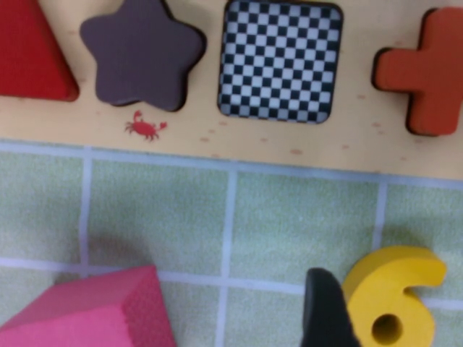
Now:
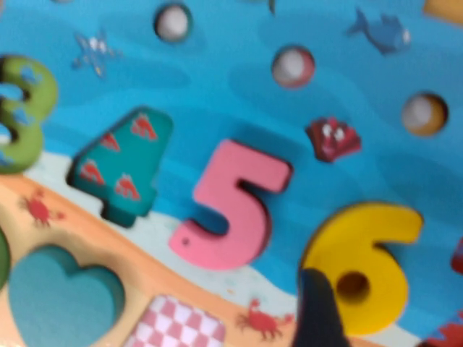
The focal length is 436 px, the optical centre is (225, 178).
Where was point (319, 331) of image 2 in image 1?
on the gripper
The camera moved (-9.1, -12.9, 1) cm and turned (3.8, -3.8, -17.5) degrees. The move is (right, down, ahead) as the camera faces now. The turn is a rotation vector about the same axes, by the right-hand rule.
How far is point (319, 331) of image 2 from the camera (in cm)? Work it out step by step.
In image 1: it moves with the camera, so can't triangulate
Depth ≈ 8.3 cm
